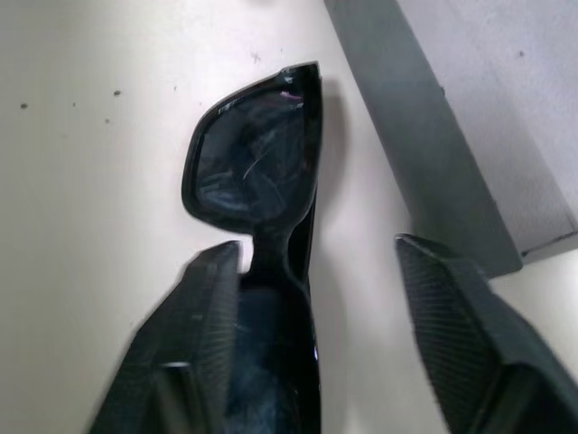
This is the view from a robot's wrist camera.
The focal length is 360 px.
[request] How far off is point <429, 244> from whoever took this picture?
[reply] roughly 3.7 inches
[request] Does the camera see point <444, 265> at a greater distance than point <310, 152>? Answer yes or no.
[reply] no
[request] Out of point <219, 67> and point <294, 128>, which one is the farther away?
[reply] point <219, 67>
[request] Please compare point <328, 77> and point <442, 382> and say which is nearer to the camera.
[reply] point <442, 382>
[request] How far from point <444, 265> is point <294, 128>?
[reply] roughly 2.9 inches
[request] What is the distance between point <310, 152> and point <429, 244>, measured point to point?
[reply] roughly 2.0 inches
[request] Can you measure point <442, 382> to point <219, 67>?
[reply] roughly 5.7 inches
